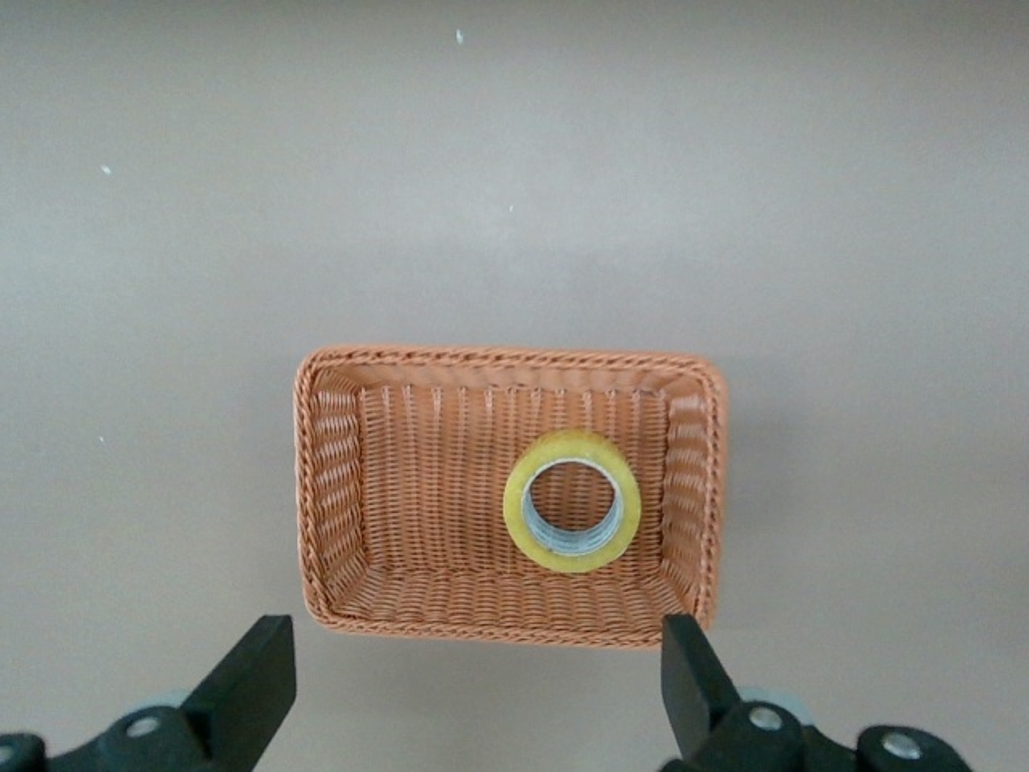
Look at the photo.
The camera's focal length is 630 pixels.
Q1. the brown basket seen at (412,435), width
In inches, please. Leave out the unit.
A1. 9

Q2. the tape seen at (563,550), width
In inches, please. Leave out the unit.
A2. 4

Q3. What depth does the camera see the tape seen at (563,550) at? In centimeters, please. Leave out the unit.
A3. 52

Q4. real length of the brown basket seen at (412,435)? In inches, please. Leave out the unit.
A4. 13

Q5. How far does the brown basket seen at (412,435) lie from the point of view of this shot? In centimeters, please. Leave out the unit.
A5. 56

